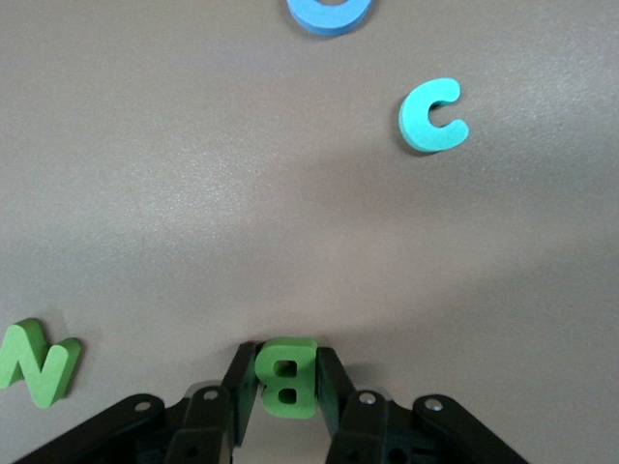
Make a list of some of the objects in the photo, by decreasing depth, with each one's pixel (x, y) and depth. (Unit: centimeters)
- green letter N: [25, 354], 15.9 cm
- blue foam letter: [416, 128], 13.2 cm
- blue foam letter: [329, 20], 13.1 cm

